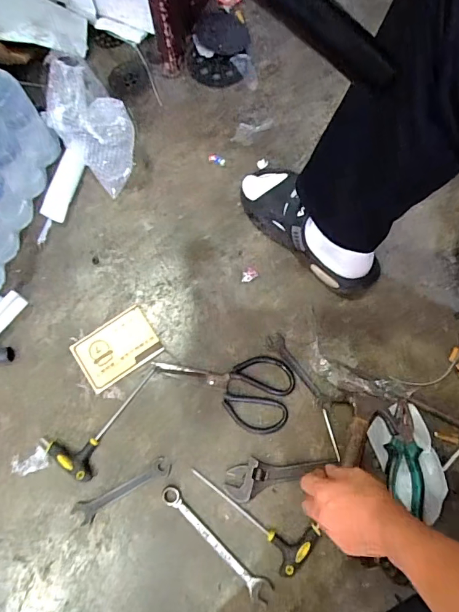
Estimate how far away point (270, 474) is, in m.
0.624
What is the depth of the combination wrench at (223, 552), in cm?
61.4
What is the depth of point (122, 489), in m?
0.627
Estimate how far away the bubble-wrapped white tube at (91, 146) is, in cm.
69.7
